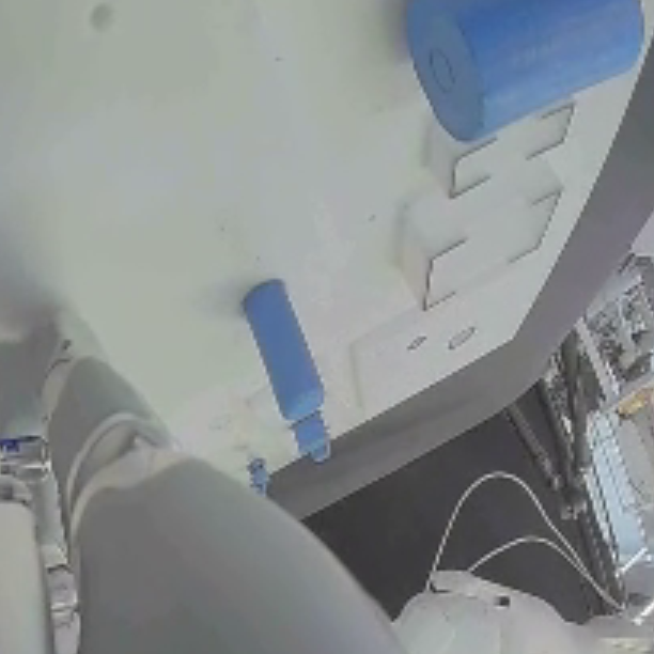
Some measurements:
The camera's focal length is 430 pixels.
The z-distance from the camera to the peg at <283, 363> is 14.6 cm.
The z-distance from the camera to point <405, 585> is 73.6 cm.
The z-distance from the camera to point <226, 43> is 10.0 cm.
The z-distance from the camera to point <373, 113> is 14.0 cm.
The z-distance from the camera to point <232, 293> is 17.5 cm.
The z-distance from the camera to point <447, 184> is 17.1 cm.
